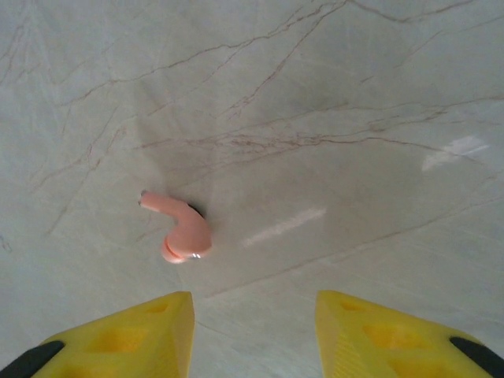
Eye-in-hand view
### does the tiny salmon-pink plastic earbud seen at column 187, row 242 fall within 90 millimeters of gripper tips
Yes

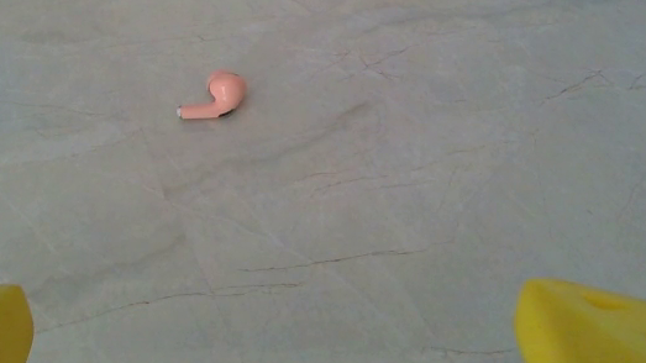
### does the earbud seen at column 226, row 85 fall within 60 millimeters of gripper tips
No

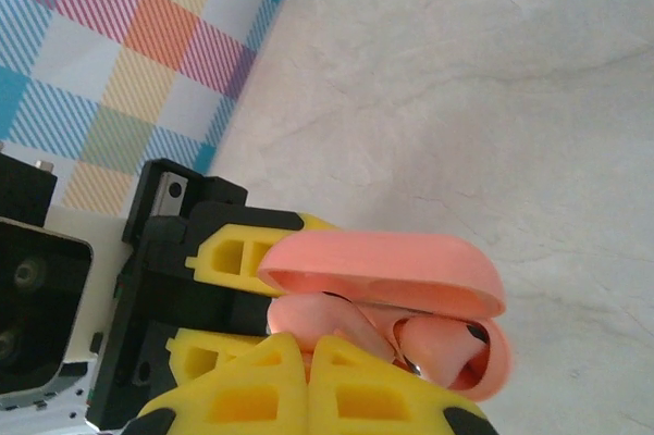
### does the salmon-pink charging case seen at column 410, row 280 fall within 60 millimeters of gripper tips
Yes

